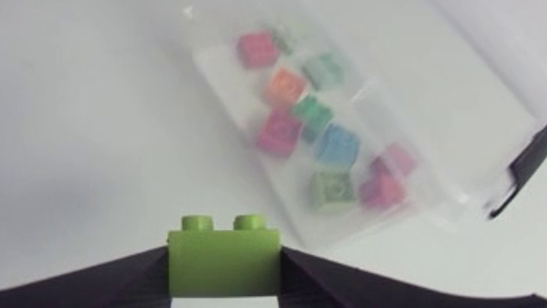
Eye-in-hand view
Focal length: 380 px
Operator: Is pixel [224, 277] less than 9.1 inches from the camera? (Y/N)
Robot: Y
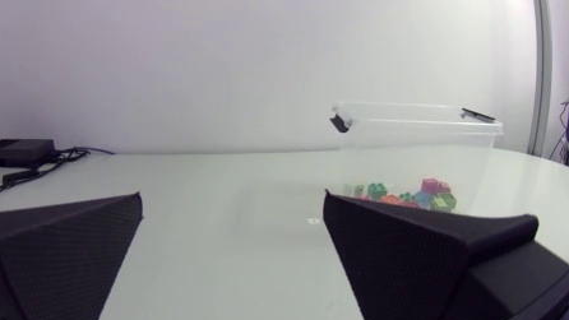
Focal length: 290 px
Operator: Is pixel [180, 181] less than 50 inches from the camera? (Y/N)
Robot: Y
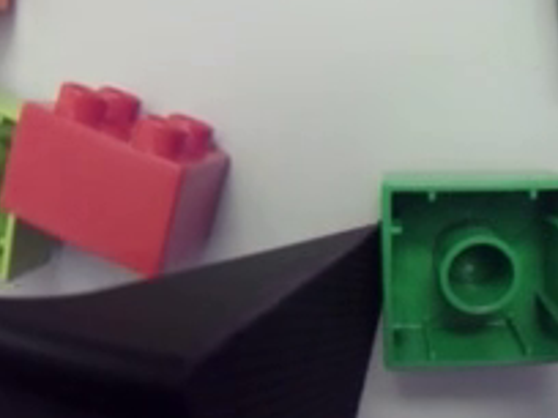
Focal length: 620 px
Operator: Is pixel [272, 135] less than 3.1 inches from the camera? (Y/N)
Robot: N
